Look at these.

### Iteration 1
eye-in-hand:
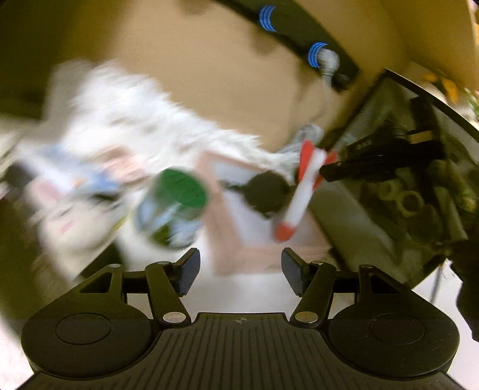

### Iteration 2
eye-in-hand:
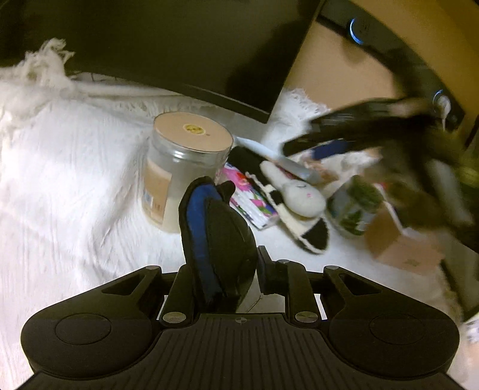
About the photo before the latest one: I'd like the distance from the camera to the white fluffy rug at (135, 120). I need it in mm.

roughly 299 mm


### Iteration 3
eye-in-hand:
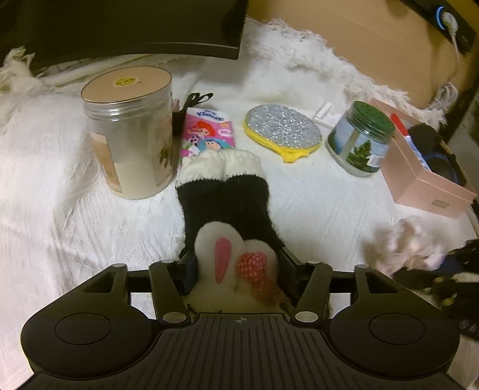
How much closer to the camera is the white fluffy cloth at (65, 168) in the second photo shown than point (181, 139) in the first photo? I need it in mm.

183 mm

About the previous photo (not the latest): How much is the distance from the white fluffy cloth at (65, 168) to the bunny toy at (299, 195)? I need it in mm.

roughly 268 mm

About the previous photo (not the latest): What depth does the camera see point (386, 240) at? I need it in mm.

roughly 307 mm

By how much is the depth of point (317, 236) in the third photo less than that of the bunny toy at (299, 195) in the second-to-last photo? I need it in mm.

51 mm

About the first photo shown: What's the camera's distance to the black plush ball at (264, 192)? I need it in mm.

roughly 403 mm

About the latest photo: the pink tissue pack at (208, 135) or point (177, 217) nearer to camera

point (177, 217)

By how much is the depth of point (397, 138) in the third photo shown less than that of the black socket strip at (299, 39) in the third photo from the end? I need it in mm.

80 mm

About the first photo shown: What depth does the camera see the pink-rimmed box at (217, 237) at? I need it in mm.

roughly 270 mm

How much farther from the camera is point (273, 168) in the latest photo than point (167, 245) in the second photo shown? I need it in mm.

42 mm

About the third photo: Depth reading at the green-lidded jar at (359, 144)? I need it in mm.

roughly 237 mm

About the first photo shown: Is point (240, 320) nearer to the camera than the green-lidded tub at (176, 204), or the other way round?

point (240, 320)

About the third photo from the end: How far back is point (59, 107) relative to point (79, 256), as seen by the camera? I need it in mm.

roughly 52 mm

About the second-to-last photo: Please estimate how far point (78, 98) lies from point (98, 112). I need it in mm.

roughly 77 mm

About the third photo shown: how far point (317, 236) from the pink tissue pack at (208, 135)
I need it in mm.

roughly 153 mm

